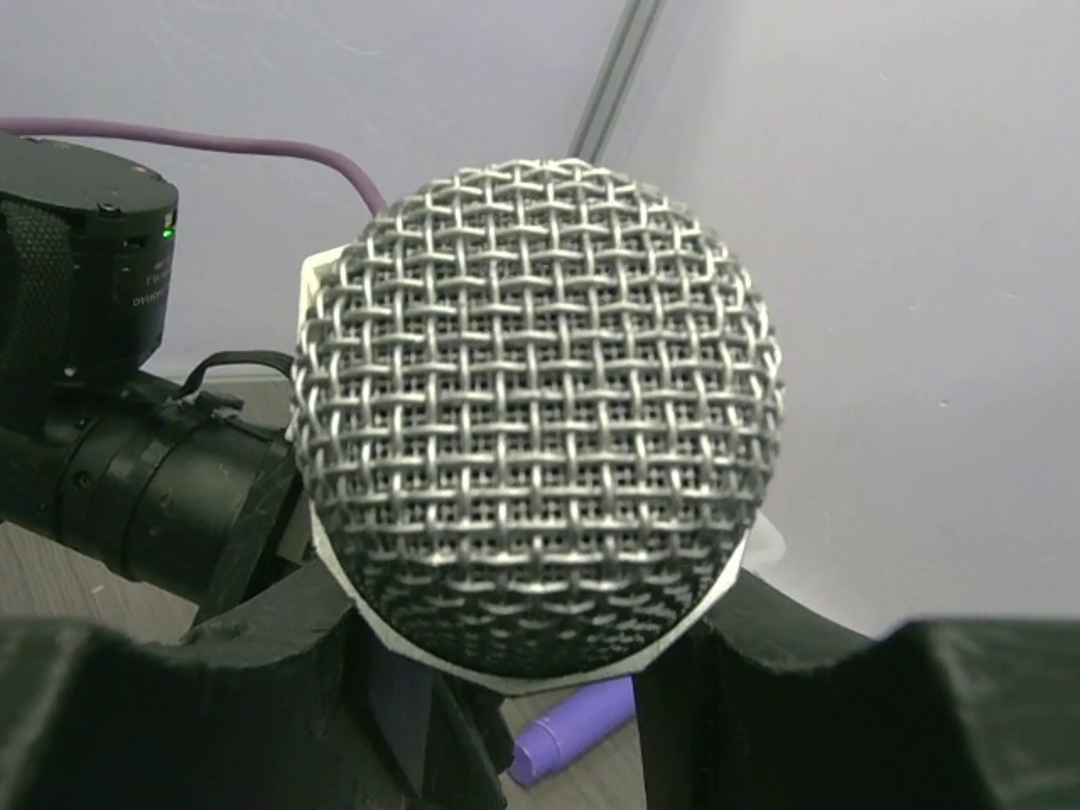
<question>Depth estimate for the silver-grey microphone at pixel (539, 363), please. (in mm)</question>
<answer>77 mm</answer>
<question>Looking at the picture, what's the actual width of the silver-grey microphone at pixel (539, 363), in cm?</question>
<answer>5.3 cm</answer>
